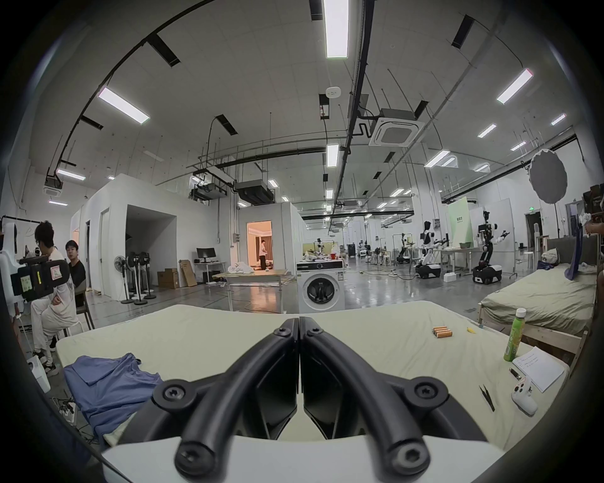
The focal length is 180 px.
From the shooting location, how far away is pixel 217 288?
4.996m

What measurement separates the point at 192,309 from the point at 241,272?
1.262m

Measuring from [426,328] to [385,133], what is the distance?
3.792 meters

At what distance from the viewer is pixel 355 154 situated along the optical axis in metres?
7.441

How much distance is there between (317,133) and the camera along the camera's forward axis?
232.15 inches

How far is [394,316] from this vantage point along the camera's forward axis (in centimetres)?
89.4

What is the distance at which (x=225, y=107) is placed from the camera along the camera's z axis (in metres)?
4.052

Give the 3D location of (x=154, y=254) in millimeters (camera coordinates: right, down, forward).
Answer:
(-5236, 443, 4917)

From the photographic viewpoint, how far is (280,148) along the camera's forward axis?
663.5cm

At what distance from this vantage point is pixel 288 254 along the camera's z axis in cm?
727.4

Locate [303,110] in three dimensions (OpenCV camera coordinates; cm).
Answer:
(3.8, -415.2, 466.6)

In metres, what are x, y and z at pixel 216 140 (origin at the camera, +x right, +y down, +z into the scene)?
(-3.264, -3.875, 5.584)

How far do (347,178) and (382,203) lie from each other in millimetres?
2411

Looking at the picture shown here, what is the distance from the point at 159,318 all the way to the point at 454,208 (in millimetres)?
6655

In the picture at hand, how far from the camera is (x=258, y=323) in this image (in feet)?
3.234

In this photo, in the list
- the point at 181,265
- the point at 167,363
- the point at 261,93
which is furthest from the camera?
the point at 181,265

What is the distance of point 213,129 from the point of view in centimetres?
495.5

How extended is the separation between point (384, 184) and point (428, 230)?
5.413 meters

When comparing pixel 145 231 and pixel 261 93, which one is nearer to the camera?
pixel 261 93

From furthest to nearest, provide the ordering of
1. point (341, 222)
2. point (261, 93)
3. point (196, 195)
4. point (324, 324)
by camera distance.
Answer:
point (341, 222) → point (196, 195) → point (261, 93) → point (324, 324)

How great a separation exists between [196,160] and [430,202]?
1019.2cm

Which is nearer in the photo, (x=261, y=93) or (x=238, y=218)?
(x=261, y=93)

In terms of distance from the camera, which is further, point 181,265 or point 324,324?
point 181,265
